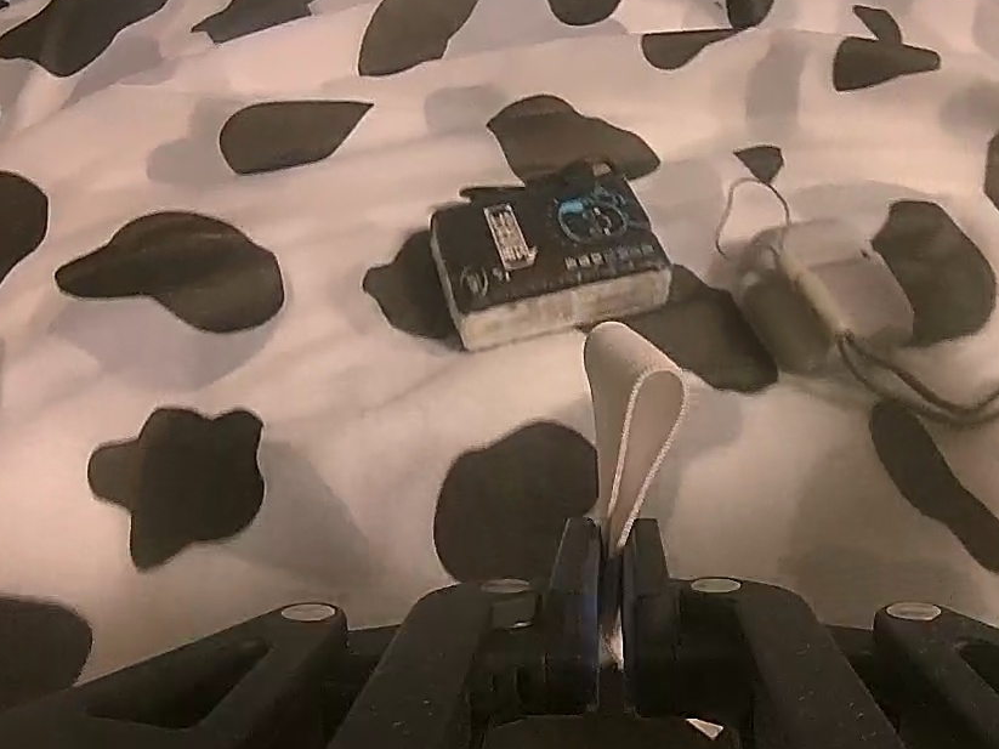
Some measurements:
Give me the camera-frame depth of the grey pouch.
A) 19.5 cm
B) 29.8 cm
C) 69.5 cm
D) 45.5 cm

B)

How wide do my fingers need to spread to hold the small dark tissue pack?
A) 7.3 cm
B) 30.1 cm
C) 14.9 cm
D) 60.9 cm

A)

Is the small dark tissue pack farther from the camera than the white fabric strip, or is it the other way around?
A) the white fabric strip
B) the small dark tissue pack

B)

